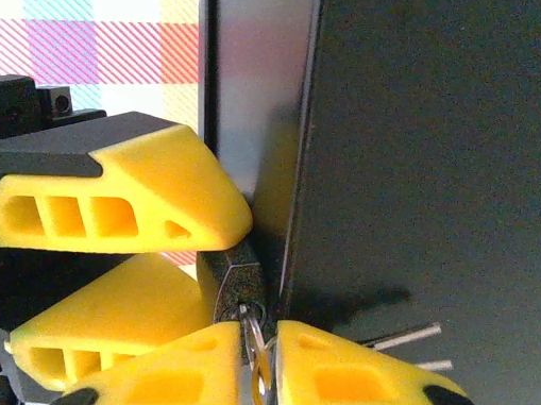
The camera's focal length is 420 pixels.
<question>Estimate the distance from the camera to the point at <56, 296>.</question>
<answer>Approximately 5 inches.</answer>
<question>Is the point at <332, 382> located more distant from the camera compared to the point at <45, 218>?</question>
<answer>No.</answer>
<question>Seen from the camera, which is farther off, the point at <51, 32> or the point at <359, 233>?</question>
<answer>The point at <51, 32>.</answer>
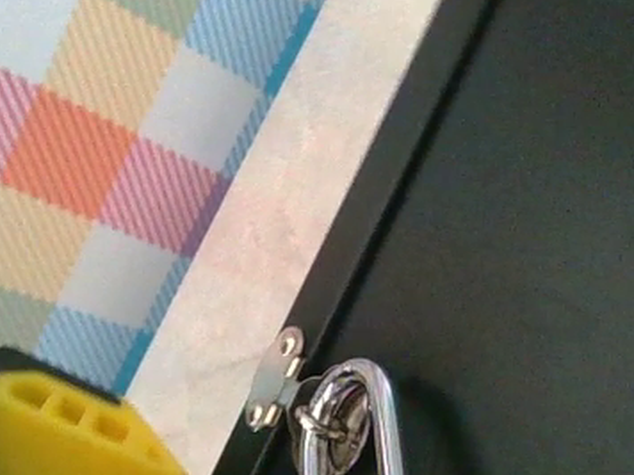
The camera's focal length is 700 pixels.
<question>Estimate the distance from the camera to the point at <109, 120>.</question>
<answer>Approximately 24 inches.</answer>
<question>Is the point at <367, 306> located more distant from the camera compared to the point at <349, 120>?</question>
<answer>No.</answer>
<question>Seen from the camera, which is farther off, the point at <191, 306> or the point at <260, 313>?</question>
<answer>The point at <191, 306>.</answer>
